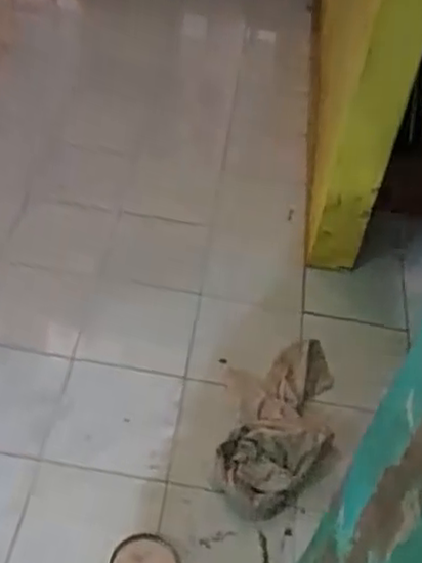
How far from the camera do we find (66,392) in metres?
1.691

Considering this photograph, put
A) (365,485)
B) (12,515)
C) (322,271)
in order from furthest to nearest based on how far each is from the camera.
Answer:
(322,271) > (12,515) > (365,485)

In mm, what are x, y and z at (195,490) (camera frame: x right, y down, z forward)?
(-36, 474, 1591)

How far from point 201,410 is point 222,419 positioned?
0.182ft

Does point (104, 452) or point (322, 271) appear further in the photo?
point (322, 271)

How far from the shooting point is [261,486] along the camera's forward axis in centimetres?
155.8

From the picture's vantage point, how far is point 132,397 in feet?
5.547

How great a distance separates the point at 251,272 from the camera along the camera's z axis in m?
2.015

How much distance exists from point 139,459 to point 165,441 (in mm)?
74

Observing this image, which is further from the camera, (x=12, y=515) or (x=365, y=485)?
(x=12, y=515)

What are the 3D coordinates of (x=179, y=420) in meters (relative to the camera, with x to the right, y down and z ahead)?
(-0.075, 0.331, 1.675)

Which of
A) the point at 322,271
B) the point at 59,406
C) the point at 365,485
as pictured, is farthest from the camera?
the point at 322,271

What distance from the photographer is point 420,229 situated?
220.8 cm

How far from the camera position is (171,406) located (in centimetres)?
168.2

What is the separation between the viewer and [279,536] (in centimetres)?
155.8

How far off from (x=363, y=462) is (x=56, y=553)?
0.718 meters

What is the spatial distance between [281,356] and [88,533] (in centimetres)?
68.1

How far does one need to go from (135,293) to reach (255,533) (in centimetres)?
80.4

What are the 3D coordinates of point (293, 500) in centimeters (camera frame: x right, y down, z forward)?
(18.5, 49.2, 158.8)

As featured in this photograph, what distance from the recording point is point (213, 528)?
5.061ft

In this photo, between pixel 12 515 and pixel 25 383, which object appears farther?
pixel 25 383

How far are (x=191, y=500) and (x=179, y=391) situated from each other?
0.850ft

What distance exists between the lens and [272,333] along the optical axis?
194.2 cm
